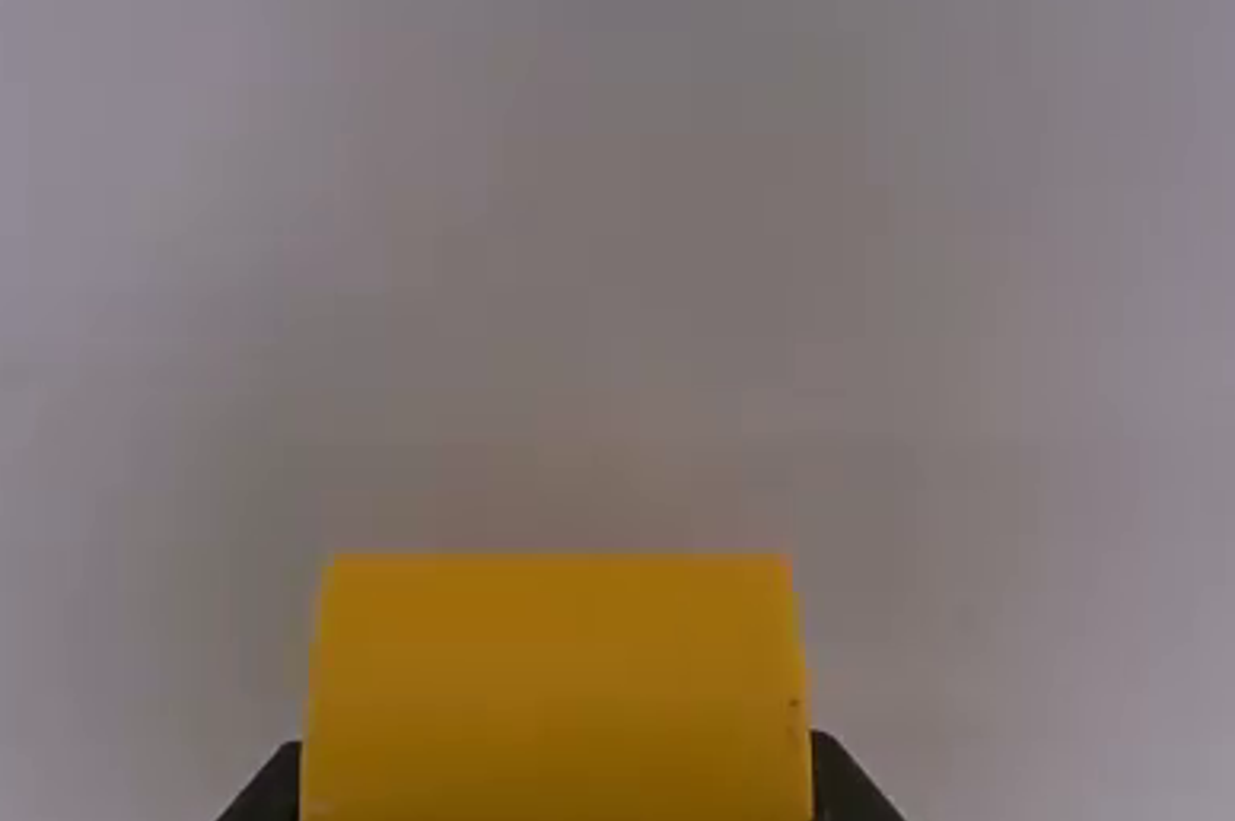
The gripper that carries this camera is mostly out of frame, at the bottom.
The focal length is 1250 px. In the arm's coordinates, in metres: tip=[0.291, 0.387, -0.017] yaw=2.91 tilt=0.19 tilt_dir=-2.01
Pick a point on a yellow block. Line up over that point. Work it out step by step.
Yellow block: at (552, 733)
Going straight down, the gripper lands at: (551, 809)
Gap right in the image ≈ 0.000 m
Gap up in the image ≈ 0.014 m
Image right, in the arm's axes = (cos(yaw), sin(yaw)) = (cos(2.91), sin(2.91)) = (-0.973, 0.230)
Image up, in the arm's axes = (-sin(yaw), cos(yaw)) = (-0.230, -0.973)
Move = gap right · image right + gap up · image up = 0.000 · (-0.973, 0.230) + 0.014 · (-0.230, -0.973) = (-0.003, -0.014) m
Target = tip + move = (0.291, 0.387) + (-0.003, -0.014) = (0.288, 0.373) m
Length of the move = √((-0.003)² + (-0.014)²) = 0.014 m
Already lined up (within 0.02 m)? 0.014 < 0.02, so yes
